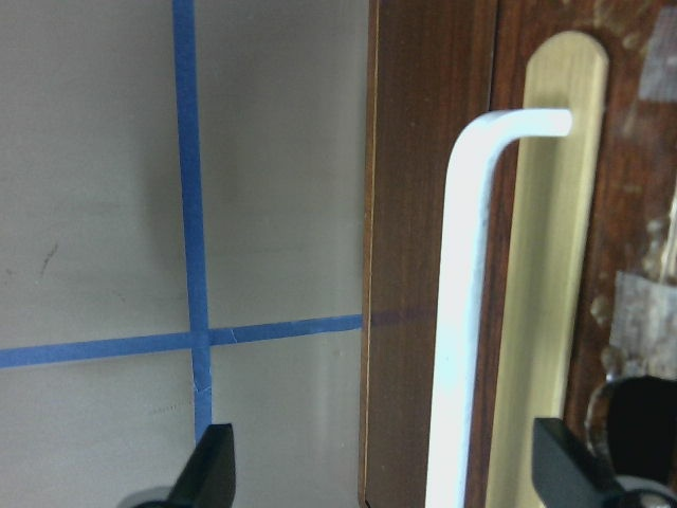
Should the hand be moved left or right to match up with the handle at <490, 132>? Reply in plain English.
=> Aligning the TCP with the handle at <490, 132> requires a shift to the right.
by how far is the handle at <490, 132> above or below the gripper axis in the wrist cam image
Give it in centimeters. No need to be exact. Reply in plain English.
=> According to the wrist camera, the handle at <490, 132> sits relative to the claw's center line at 9cm up.
